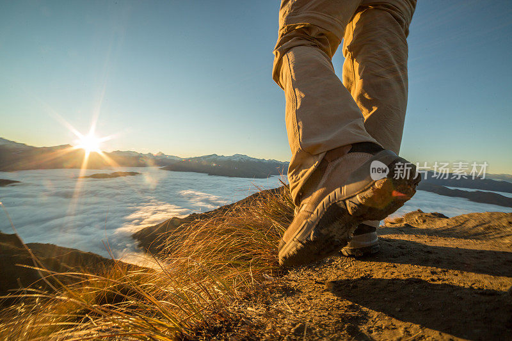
Could you tell me whether the hiking boot seen at (345,199) would fit into a gap 25 centimeters wide?
(1) No
(2) Yes
2
In the real world, how long is the boot sole seen at (345,217)?
(1) 13.1 centimeters
(2) 27.1 centimeters
(3) 55.9 centimeters
(4) 115.6 centimeters
2
